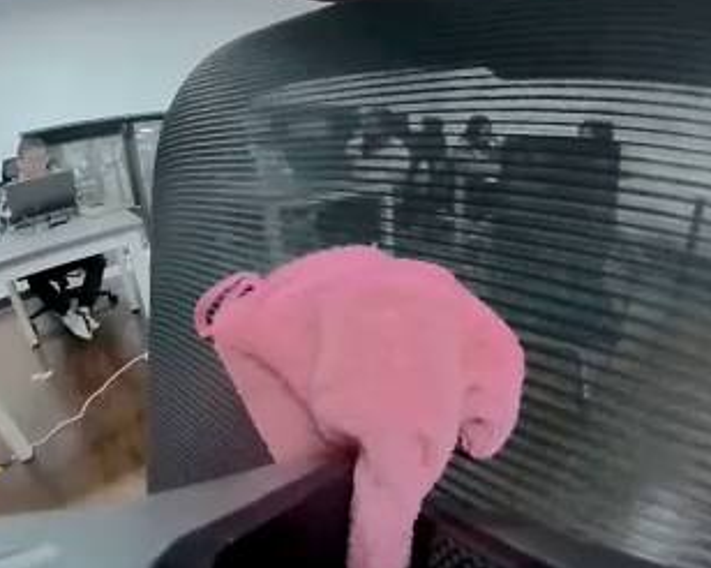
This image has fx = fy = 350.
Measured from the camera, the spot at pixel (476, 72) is 11.4 cm away.
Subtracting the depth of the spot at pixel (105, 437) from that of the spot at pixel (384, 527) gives -106.0 cm.
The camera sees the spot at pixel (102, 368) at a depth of 154.2 cm.
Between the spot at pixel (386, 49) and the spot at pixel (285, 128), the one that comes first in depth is the spot at pixel (386, 49).
